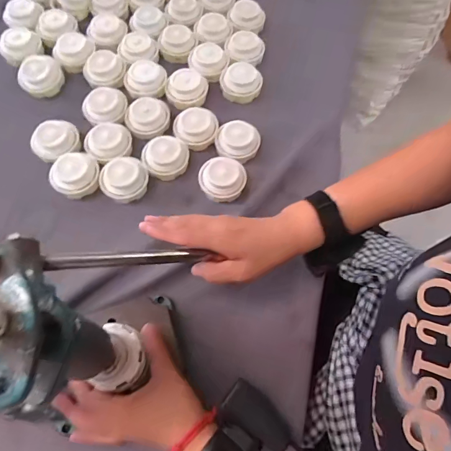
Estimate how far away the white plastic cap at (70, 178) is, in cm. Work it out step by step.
Opposite edges: (48, 175), (99, 175)
Real size ≈ 6.7 cm
Size in pixels = 99 - 48 = 51 px
Focal length ≈ 370 px
Depth = focal length * real size / size in pixels = 370 * 6.7 / 51 = 48.6 cm
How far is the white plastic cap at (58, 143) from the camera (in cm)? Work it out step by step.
Opposite edges: (30, 141), (81, 142)
Real size ≈ 7.1 cm
Size in pixels = sqrt((81 - 30)^2 + (142 - 141)^2) = 51 px
Depth = focal length * real size / size in pixels = 370 * 7.1 / 51 = 51.5 cm
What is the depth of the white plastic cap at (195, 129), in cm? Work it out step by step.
Opposite edges: (172, 128), (218, 128)
Real size ≈ 6.6 cm
Size in pixels = 218 - 172 = 46 px
Depth = focal length * real size / size in pixels = 370 * 6.6 / 46 = 53.1 cm
